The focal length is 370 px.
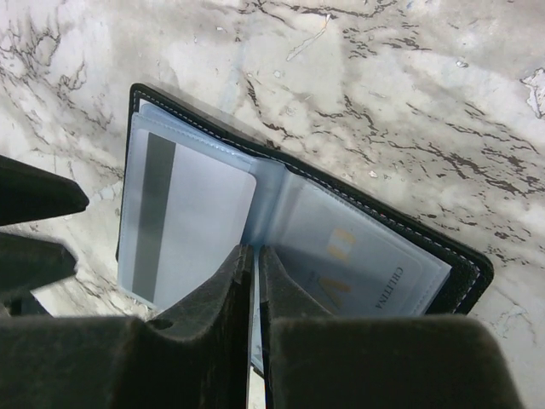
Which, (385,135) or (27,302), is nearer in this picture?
(385,135)

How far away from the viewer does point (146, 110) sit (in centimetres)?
15.9

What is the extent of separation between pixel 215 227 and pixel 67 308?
0.664ft

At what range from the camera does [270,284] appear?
0.101 metres

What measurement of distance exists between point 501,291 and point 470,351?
0.309ft

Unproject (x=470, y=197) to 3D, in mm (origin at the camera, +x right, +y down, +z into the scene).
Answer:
(58, -2, 108)

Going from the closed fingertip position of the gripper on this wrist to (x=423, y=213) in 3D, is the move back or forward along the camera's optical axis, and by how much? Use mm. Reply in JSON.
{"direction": "back", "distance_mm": 32}

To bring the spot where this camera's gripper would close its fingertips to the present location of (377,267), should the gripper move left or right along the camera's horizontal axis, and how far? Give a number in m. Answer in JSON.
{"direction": "right", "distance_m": 0.041}

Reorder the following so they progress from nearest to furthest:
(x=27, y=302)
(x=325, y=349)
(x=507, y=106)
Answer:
(x=325, y=349), (x=507, y=106), (x=27, y=302)

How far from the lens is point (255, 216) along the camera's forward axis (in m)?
0.142

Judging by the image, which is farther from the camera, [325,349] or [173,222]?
[173,222]

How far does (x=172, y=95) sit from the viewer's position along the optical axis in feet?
0.534

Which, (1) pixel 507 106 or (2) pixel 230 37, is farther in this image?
(2) pixel 230 37

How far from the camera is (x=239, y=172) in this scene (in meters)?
0.138

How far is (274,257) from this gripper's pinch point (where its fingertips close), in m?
0.024

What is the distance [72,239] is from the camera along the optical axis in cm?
24.8

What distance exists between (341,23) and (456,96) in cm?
4.2

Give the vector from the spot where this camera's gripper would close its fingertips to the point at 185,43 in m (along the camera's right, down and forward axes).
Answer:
(-0.029, -0.086, 0.002)

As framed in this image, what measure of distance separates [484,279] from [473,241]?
0.039ft

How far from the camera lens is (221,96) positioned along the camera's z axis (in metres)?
0.148

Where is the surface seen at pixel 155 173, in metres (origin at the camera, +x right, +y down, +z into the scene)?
(-0.049, -0.013, 0.155)

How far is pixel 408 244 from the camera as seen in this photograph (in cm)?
11.6

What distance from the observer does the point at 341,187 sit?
0.128 metres

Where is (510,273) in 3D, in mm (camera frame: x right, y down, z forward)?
(69, 20, 107)

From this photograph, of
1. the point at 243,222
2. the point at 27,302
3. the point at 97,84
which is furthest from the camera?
the point at 27,302

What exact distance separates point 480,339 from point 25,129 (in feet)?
0.942
